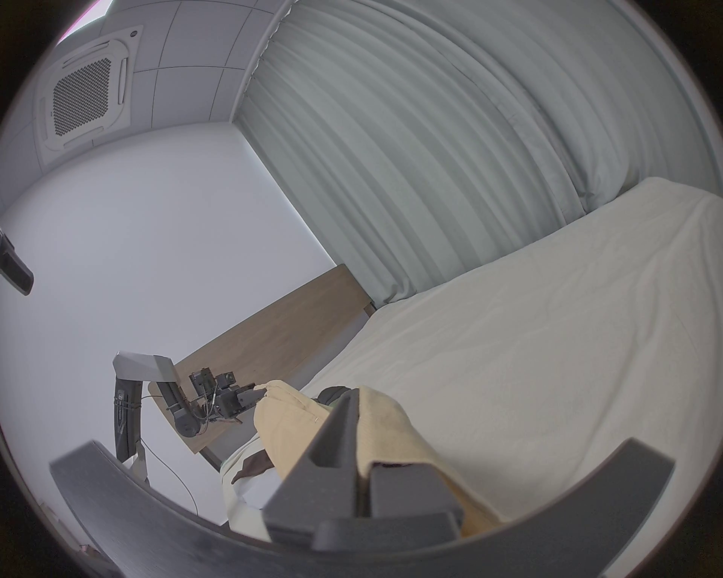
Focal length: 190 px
Query: How far is it from point x=461, y=434 over to point x=281, y=303, in inches?
Result: ~44.0 inches
Query: Estimate depth: point x=391, y=324. Answer in inches.
Result: ~42.0 inches
Query: What distance separates point x=281, y=303 from the camera, in inches?
Result: ~45.3 inches
Query: How far does the camera sit from point x=498, y=353, in inches?
Result: ~15.6 inches
Query: Please compare point x=273, y=242 and point x=461, y=434 and say which is nearer to the camera.
Result: point x=461, y=434
Query: Compute the depth of point x=206, y=353 in camera coordinates. Answer in inches.
Result: ~31.2 inches
Query: How far off is point x=273, y=242 from point x=391, y=324, in inches?
Result: ~40.2 inches
Query: Could you work out the distance between point x=498, y=353 and point x=339, y=212, in inches?
Result: ~50.9 inches
